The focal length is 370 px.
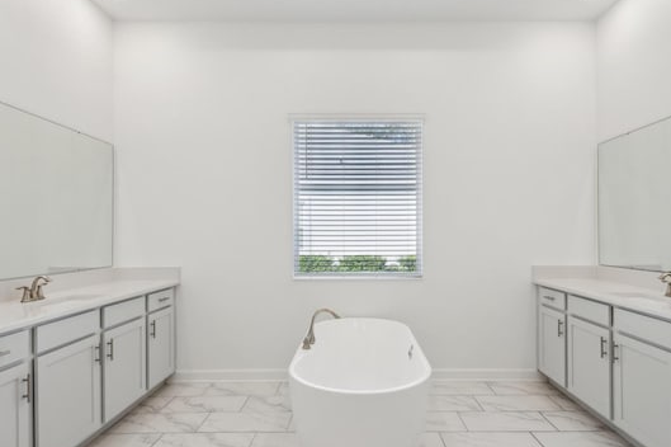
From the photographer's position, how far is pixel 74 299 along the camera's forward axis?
2399mm

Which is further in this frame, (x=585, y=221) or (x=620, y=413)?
(x=585, y=221)

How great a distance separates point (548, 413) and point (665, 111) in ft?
7.41

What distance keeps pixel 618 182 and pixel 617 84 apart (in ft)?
2.60

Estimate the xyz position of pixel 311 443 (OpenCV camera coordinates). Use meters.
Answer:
(-0.11, 1.08, 1.76)

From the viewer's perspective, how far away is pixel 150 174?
3277 mm

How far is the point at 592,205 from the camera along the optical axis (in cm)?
306

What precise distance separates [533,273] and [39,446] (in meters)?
3.41

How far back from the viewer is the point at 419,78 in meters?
3.17

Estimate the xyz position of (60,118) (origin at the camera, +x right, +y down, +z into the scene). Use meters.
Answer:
(-1.97, -0.75, 2.80)

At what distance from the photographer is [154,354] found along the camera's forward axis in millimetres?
2816

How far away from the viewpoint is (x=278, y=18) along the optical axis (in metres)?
3.21

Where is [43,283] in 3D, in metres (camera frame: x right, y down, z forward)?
(-1.79, 0.38, 2.36)

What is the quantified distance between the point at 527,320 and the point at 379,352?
52.8 inches

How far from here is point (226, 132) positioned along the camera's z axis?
3.25m

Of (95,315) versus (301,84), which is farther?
(301,84)

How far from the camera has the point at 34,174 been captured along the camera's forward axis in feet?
8.38

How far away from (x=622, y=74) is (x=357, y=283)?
2.71 meters

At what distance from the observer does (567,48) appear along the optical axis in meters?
3.14

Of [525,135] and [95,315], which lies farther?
[525,135]

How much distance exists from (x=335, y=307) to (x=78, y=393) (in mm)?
1791
